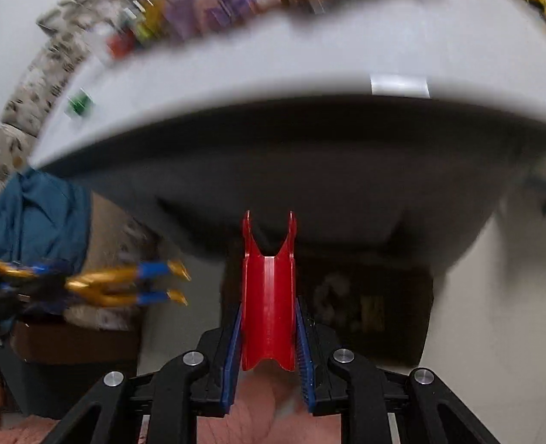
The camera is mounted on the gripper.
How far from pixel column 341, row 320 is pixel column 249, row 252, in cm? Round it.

roughly 70 centimeters

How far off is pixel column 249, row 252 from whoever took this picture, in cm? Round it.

roughly 13 centimeters

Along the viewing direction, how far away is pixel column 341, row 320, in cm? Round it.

roughly 73 centimeters

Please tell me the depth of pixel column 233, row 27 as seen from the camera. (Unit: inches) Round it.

roughly 8 inches

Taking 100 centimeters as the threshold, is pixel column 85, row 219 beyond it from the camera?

no

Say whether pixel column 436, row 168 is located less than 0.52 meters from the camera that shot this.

yes

